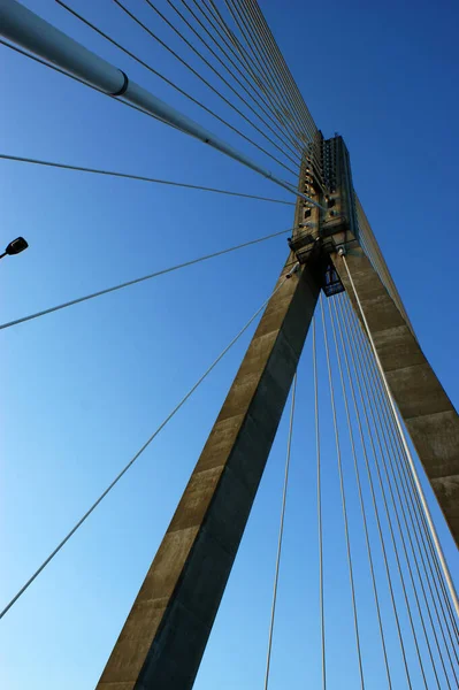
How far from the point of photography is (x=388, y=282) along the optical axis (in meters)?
13.5

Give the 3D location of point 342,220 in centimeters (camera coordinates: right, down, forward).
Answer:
(249, -276, 1080)

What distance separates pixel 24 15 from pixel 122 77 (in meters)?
0.82

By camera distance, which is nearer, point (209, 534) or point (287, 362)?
point (209, 534)

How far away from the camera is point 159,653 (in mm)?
5098

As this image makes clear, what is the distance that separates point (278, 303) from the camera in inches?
371

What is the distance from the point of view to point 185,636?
17.9 feet

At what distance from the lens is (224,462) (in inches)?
264

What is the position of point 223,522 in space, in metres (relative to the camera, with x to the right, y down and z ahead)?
(-0.08, 2.33, 6.39)

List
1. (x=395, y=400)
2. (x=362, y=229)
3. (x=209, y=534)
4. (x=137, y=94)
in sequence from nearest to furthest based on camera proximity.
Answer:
1. (x=137, y=94)
2. (x=209, y=534)
3. (x=395, y=400)
4. (x=362, y=229)

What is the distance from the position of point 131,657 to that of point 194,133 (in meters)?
5.27

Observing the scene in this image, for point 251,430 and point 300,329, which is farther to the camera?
point 300,329

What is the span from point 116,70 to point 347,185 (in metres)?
10.4

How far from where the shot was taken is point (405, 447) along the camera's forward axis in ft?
18.7

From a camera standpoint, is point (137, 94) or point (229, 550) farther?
point (229, 550)

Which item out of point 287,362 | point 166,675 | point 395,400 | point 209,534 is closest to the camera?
point 166,675

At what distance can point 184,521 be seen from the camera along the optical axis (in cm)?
625

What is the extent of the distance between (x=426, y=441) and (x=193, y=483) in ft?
10.6

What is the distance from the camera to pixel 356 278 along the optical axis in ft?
30.5

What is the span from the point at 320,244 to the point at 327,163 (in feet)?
13.7

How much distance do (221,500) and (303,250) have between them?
6.01 meters

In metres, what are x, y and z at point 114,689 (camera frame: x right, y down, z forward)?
(-1.15, 3.44, 4.88)

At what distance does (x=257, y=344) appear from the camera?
28.5 feet
